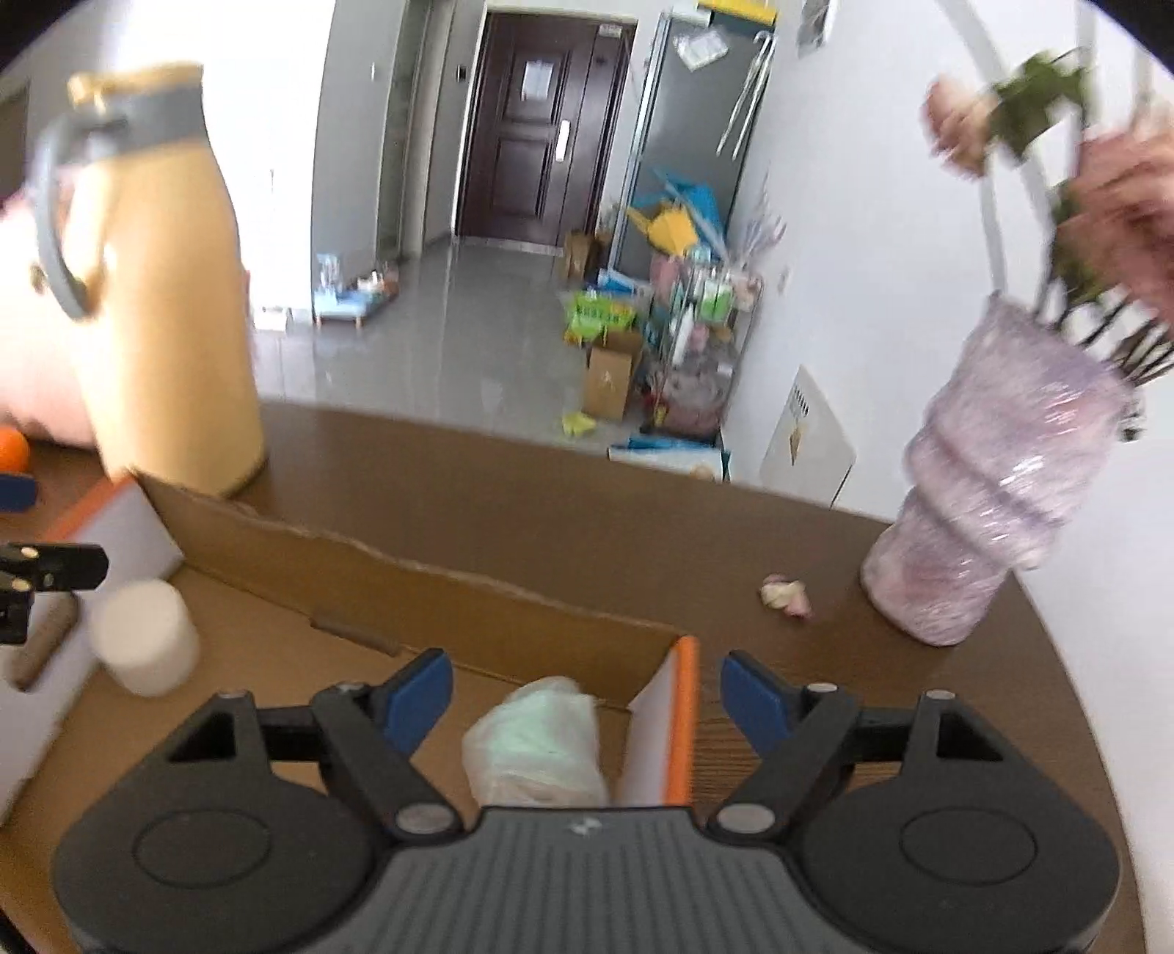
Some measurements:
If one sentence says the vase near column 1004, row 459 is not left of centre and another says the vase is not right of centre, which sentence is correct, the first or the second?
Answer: the first
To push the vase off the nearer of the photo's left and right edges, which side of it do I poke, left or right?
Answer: left
